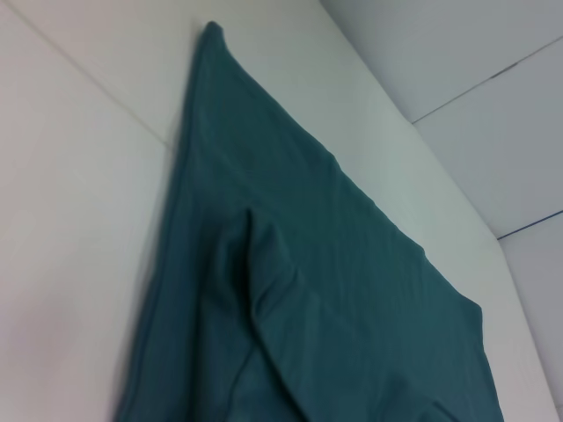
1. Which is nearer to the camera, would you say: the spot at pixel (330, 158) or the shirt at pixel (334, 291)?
The shirt at pixel (334, 291)
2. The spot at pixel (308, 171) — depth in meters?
0.495 meters
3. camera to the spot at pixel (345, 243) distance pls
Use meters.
0.489 meters
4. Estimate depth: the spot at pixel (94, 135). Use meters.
0.289 meters
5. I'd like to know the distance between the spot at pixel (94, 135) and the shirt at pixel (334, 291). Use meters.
0.227 meters
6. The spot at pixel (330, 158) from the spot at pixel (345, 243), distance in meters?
0.105 meters
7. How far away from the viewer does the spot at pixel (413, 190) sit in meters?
0.775 meters
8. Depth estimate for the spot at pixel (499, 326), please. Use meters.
0.825 meters
